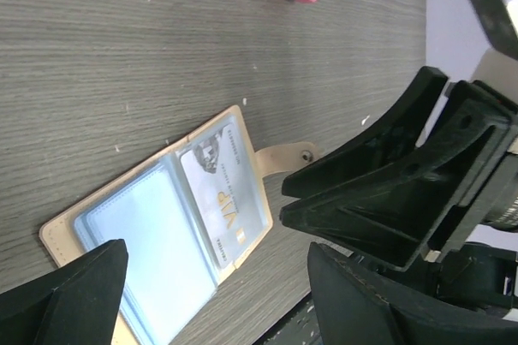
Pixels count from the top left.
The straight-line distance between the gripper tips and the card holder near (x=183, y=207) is 0.077 metres.
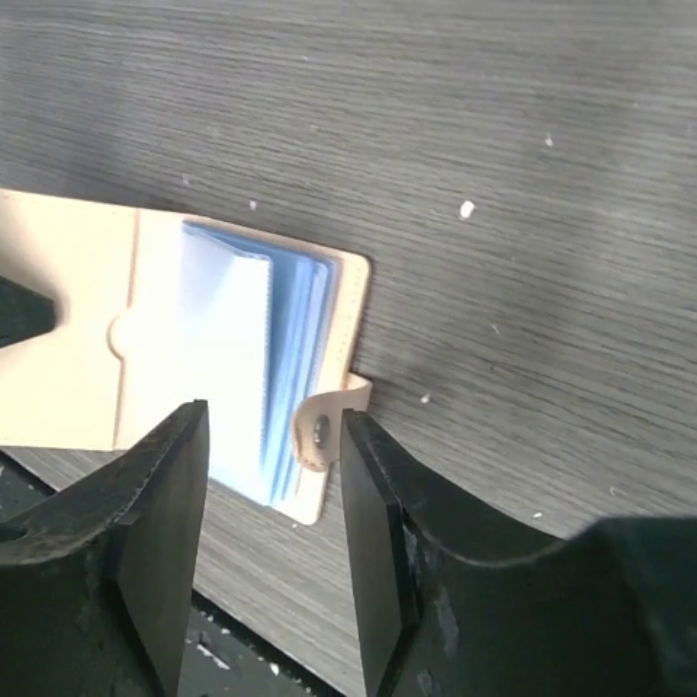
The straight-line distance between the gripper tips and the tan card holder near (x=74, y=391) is 0.119 metres.
